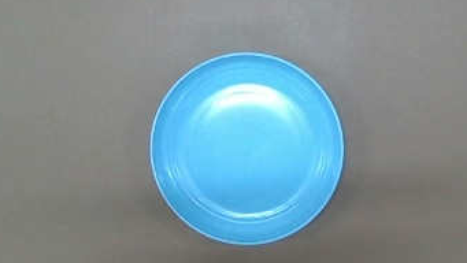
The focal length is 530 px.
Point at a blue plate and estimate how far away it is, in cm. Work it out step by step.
Position in the image: (245, 147)
Edge pixels: (149, 148), (344, 148)
Apparent size = 344 - 149 = 195 px
Real size ~ 19.9 cm
Depth = focal length * real size / apparent size = 530 * 19.9 / 195 = 54.1 cm
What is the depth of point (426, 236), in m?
0.573
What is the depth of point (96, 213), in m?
0.575
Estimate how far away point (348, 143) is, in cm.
56.6
